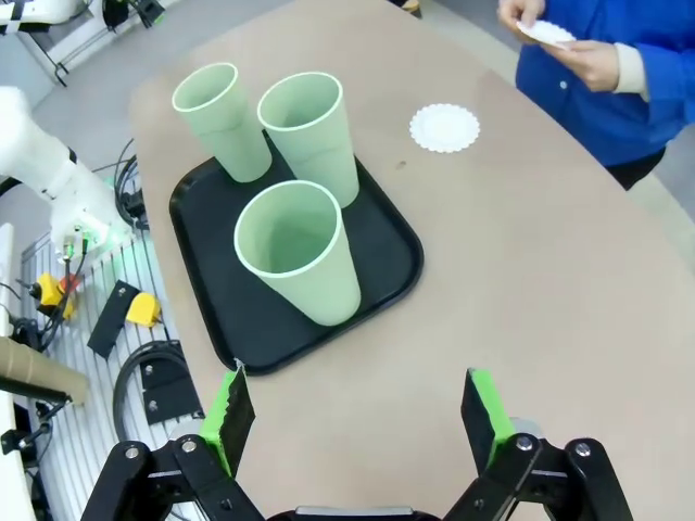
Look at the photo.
Let me know the depth of the black tray seen at [381, 278]. I need it in cm. Digits only.
43.5
Pixel [491, 302] is how far from the black tray seen at [381, 278] (cm)? Digits only.
12.4
Estimate the distance from the camera to pixel [198, 405]. I need it in cm. Digits only.
55.8
Depth estimate for pixel [661, 430], please. I need it in cm. Digits only.
30.9
Is the distance from the camera to pixel [491, 302] smaller than the distance from the camera to pixel [137, 241]?
Yes.
Report the depth value at pixel [412, 187]. I need it in cm. Digits only.
48.5
How far is pixel [661, 430] from pixel [622, 271] (cm)? Digits only.
19.2
